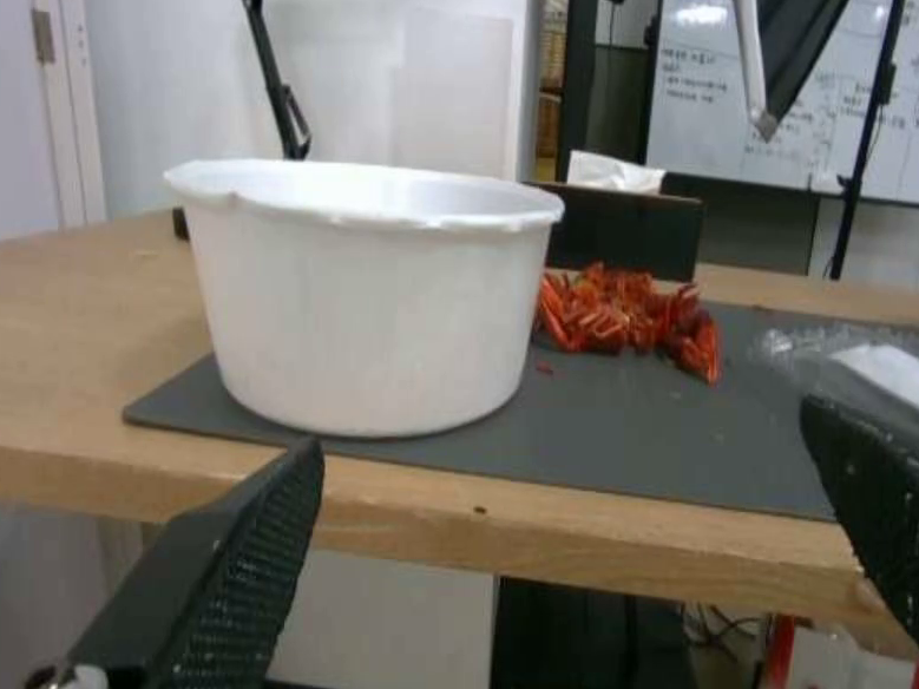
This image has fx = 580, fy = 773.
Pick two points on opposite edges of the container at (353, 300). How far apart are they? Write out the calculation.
Real span ~ 17.7 cm
Opposite edges: (202, 292), (534, 310)
Span in the image = sqrt((534 - 202)**2 + (310 - 292)**2) = 332 px
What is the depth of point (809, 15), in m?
1.040
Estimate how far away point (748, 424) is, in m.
0.363
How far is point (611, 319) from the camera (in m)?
0.444
